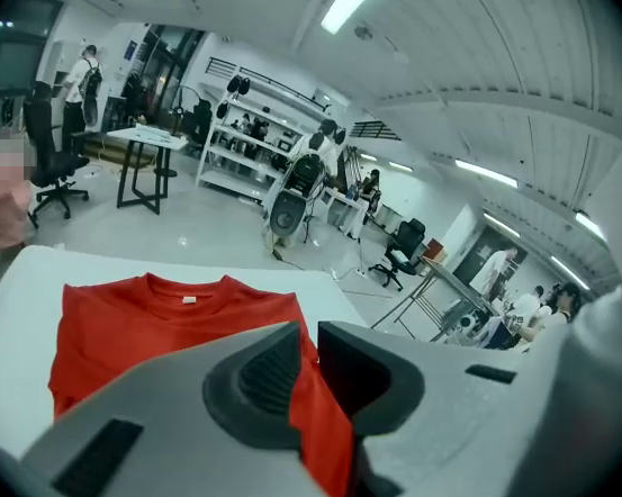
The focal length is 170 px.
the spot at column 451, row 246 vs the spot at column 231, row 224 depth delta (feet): 8.1
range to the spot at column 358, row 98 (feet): 8.6
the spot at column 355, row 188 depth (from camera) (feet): 11.4
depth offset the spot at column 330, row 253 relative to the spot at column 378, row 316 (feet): 2.7
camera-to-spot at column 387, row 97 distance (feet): 7.8
